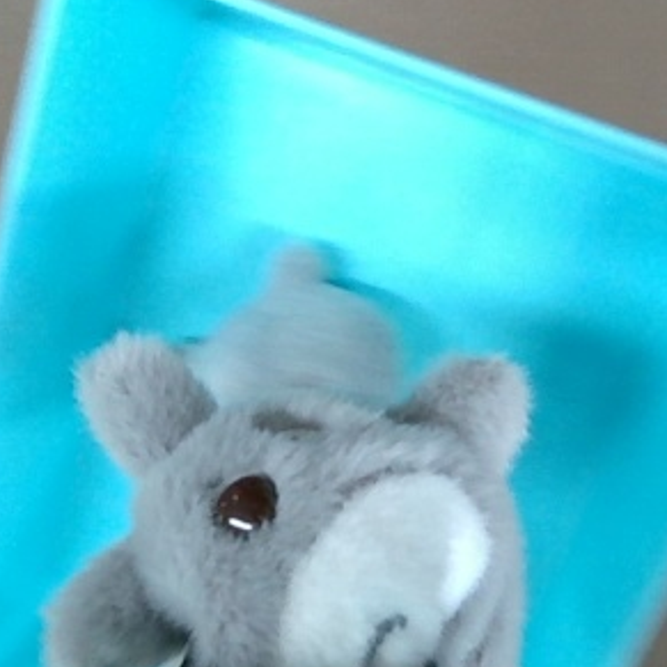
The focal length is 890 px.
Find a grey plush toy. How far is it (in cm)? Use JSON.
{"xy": [328, 548], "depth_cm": 12.5}
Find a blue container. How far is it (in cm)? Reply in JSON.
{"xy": [200, 124], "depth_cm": 36.1}
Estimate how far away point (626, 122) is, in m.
0.34
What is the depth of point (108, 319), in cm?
38.0
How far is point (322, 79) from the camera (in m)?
0.35
